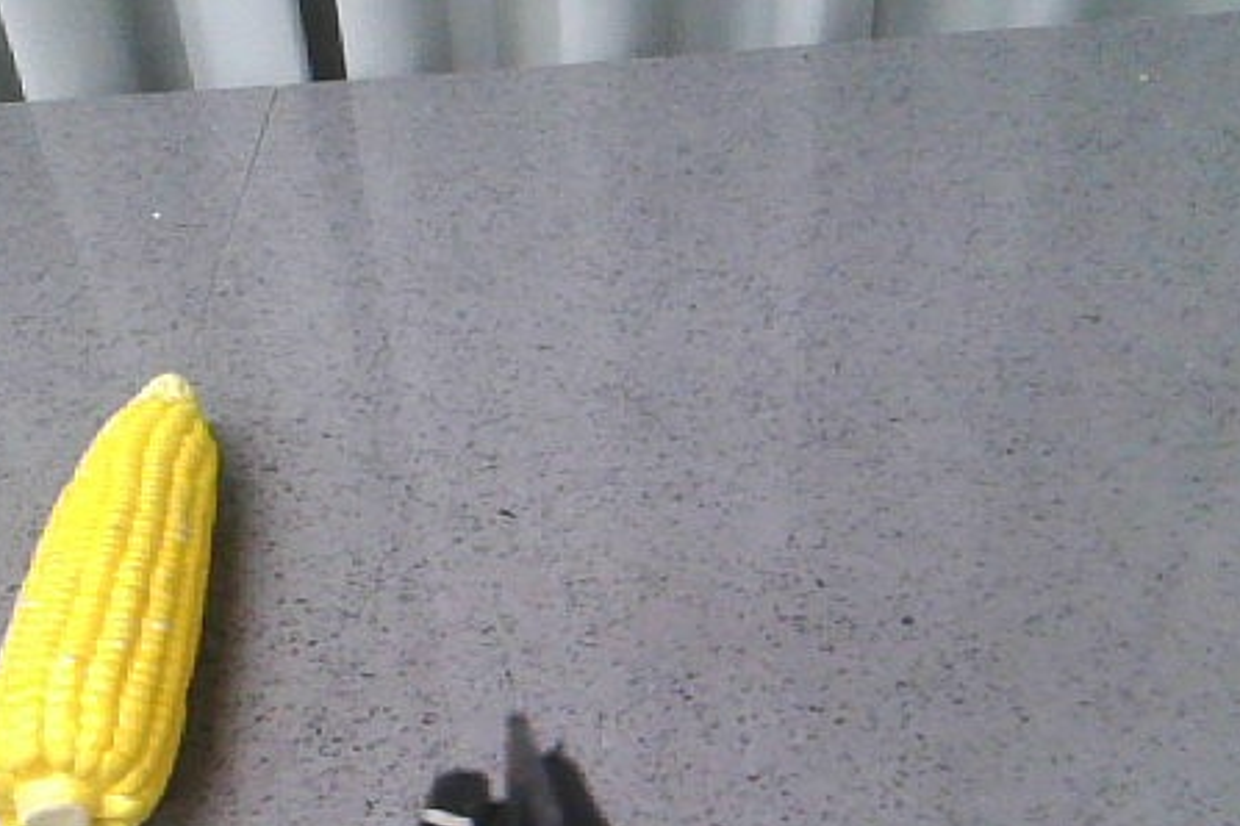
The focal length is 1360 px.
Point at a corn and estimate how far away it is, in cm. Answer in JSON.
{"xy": [73, 735], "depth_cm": 32.1}
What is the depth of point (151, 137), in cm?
68.2
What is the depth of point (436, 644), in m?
0.40
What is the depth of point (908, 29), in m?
0.72
